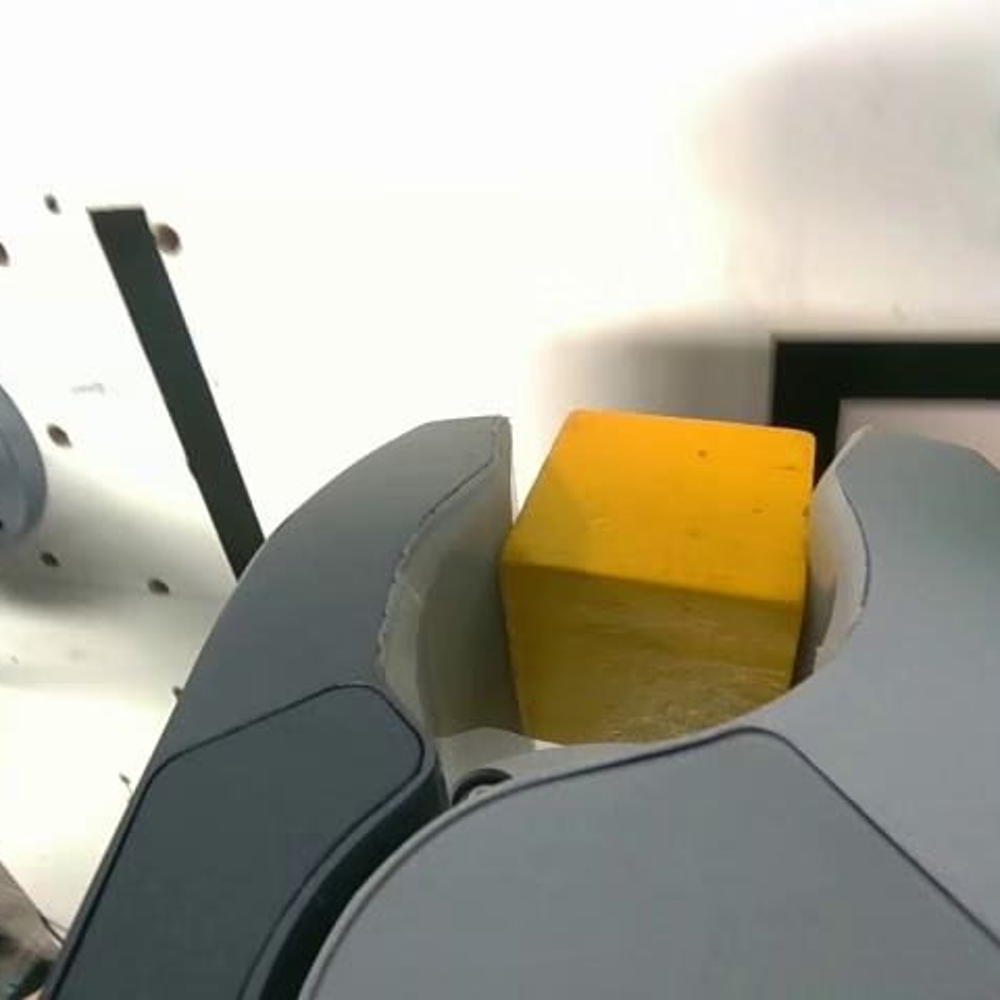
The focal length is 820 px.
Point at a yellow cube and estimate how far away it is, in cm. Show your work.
Pixel: (655, 551)
Edges: (500, 571), (802, 591)
Size in pixels = sqrt((802 - 500)**2 + (591 - 571)**2) = 303 px
True size ~ 3.8 cm
Depth = focal length * true size / size in pixels = 820 * 3.8 / 303 = 10.3 cm
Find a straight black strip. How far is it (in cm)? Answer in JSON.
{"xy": [123, 230], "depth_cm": 23.4}
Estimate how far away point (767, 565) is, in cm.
10.1
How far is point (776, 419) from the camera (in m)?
0.214
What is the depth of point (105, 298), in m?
0.250
